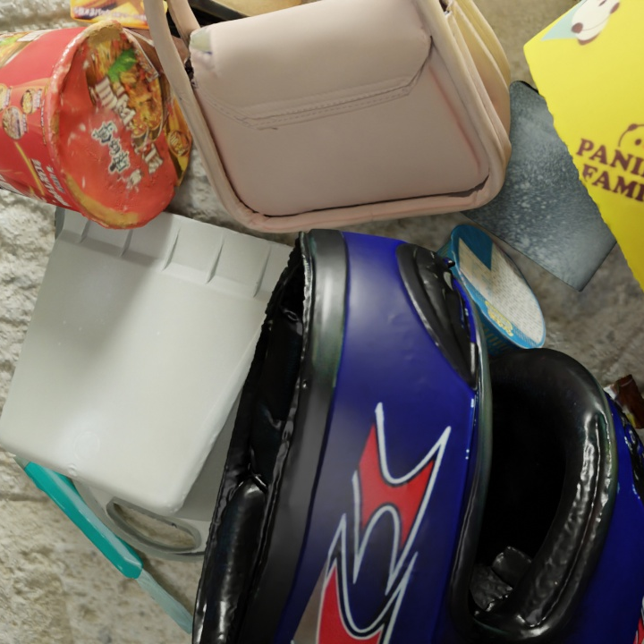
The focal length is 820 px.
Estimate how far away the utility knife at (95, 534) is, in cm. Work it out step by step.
Edges: (22, 459), (190, 632)
Actual size parallel to the image plane ≈ 21.0 cm
Size in the image = √((190 - 22)² + (632 - 459)²) = 241 px
Depth = focal length · actual size / size in the image = 820 · 21.0 / 241 = 71.5 cm
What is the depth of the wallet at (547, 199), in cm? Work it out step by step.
Edges: (514, 82), (581, 290)
Actual size parallel to the image plane ≈ 15.0 cm
Size in the image = √((581 - 514)² + (290 - 82)²) = 219 px
Depth = focal length · actual size / size in the image = 820 · 15.0 / 219 = 56.2 cm
